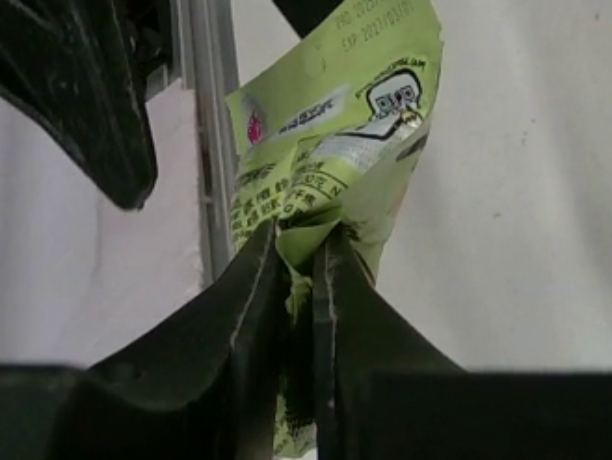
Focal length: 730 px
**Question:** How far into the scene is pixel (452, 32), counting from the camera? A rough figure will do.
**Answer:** About 330 millimeters.

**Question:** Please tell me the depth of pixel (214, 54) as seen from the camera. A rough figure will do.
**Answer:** About 461 millimeters.

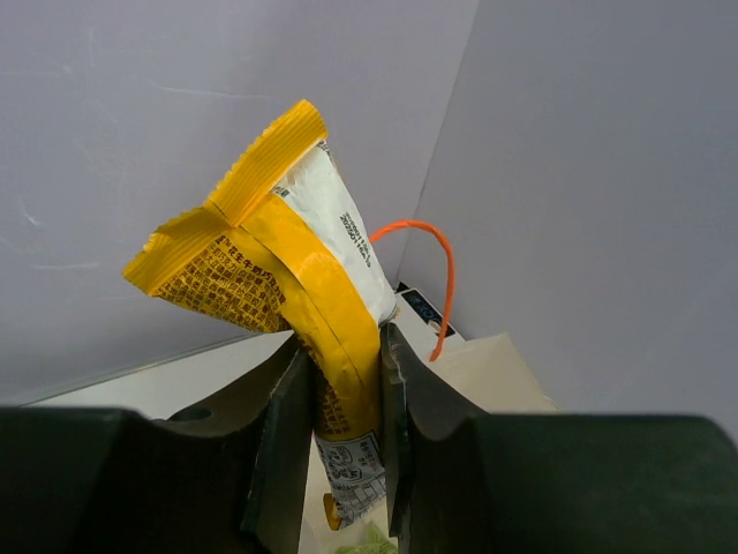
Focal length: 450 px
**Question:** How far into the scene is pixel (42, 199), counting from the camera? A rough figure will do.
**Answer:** About 414 millimeters.

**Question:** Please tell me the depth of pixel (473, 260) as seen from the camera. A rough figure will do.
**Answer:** About 657 millimeters.

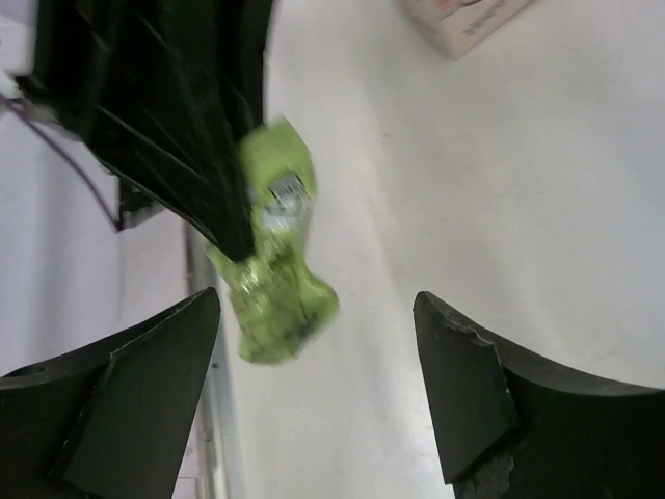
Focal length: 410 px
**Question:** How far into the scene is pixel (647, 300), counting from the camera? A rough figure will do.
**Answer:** About 241 millimeters.

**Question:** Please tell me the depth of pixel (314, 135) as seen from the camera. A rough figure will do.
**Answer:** About 402 millimeters.

